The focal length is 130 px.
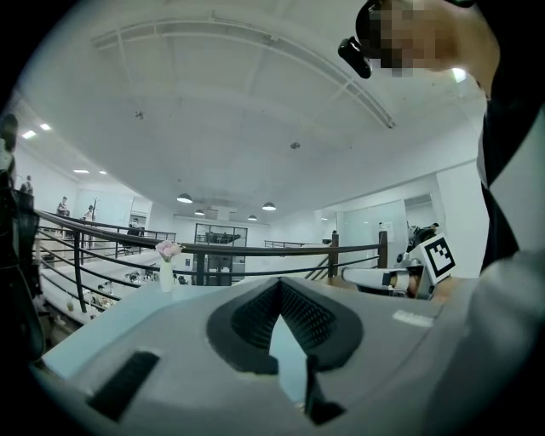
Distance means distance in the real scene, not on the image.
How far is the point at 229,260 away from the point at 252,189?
5523 mm

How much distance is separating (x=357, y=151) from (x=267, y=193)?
449.2 centimetres

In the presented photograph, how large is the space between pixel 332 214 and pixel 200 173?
606.8cm

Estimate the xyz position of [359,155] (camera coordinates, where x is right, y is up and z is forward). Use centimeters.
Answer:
(228.8, 169.6, 300.1)

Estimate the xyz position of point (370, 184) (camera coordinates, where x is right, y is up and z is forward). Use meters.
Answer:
(2.327, 0.806, 2.731)

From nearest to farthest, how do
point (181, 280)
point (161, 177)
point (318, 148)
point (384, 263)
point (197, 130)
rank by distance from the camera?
point (384, 263) < point (197, 130) < point (318, 148) < point (161, 177) < point (181, 280)

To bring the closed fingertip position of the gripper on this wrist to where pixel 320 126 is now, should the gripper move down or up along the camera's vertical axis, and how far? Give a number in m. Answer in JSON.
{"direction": "up", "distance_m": 2.300}

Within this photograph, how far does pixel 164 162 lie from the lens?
3551 millimetres

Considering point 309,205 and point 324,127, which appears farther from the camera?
point 309,205

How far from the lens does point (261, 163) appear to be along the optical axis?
168.99 inches

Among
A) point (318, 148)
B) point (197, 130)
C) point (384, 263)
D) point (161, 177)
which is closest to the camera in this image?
point (384, 263)

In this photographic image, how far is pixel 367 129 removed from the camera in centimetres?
257.3

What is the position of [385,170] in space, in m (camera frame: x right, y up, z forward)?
(2.558, 1.090, 2.415)

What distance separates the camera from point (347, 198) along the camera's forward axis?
10.812ft

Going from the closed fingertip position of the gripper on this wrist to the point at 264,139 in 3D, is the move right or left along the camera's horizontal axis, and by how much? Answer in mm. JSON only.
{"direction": "left", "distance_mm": 341}

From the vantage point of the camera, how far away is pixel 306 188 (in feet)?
15.786

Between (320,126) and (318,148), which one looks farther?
(318,148)

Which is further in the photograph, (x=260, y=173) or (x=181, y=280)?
(x=181, y=280)

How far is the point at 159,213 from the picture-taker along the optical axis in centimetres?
518.8

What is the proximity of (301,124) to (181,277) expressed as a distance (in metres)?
9.517

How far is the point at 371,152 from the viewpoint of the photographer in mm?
2701

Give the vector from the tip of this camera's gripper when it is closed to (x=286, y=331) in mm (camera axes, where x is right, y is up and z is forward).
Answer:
(32, -408, 307)

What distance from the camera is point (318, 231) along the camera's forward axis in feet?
16.273

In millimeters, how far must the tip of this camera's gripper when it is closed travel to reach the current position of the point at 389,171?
3571

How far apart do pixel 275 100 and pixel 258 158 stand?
2062 millimetres

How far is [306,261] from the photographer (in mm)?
3191

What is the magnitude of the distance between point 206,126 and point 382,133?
447.8 cm
